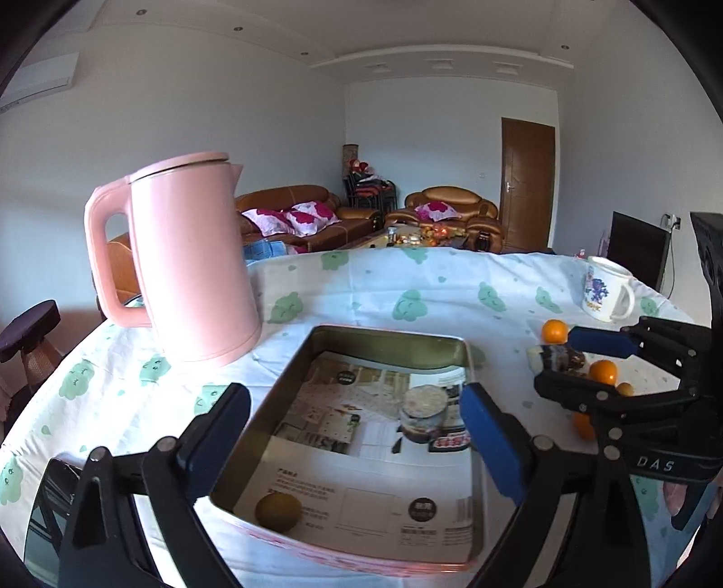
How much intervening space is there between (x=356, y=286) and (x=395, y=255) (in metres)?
0.088

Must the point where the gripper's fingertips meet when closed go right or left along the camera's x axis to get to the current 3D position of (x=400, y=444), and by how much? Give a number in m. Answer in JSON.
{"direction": "right", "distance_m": 0.036}

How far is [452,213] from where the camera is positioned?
127.07 inches

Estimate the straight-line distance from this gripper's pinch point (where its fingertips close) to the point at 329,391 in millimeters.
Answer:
127

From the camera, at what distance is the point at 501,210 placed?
361.9 cm

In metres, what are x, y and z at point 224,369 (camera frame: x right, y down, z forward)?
(-0.143, 0.066, 0.276)

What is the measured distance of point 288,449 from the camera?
188mm

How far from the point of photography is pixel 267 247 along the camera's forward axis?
1.507 m

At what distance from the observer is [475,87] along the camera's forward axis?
9.520 ft

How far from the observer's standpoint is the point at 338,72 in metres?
3.135

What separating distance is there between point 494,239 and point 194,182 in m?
3.365

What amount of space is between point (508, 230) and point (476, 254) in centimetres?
407.6

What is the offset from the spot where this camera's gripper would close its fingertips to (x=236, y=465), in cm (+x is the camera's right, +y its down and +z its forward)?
(-7.3, 6.3, 1.1)

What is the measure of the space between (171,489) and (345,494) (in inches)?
5.57

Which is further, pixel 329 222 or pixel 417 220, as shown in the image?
pixel 417 220

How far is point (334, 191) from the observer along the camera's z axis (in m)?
4.129

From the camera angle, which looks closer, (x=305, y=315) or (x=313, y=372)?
(x=313, y=372)

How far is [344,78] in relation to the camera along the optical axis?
11.205 feet

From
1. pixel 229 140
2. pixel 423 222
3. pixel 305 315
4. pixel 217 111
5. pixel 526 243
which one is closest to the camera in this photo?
pixel 305 315

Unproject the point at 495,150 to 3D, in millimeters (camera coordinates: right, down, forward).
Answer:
(2125, -2392, 3258)

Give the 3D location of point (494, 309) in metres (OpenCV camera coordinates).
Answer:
(0.214, 0.000, 0.384)

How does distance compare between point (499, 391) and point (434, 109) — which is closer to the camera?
point (499, 391)

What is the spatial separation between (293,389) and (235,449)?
0.307 feet

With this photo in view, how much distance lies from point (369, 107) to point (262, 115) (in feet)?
6.924

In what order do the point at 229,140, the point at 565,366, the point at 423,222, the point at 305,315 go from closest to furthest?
the point at 565,366, the point at 305,315, the point at 229,140, the point at 423,222

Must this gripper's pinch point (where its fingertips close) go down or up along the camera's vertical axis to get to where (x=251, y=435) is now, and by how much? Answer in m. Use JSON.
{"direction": "down", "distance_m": 0.049}

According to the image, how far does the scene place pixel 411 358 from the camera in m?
0.268
